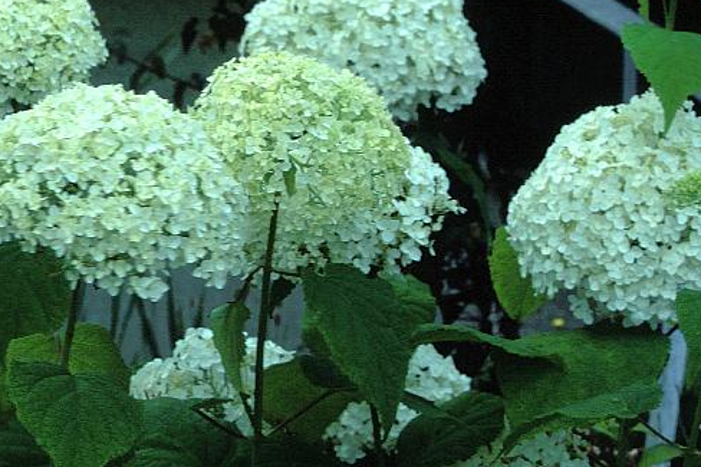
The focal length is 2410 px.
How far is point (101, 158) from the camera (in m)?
1.63
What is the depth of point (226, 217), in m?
1.63
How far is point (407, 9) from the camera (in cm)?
210.9
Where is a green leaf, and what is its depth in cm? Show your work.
Position in the image: (362, 331)
Endpoints: (329, 266), (395, 415)
Size in the image = √((395 − 329)² + (415 − 266)²) = 163 px
True size ≈ 11.5 cm
Depth = focal length × true size ÷ size in the image = 2410 × 11.5 ÷ 163 = 170.0 cm
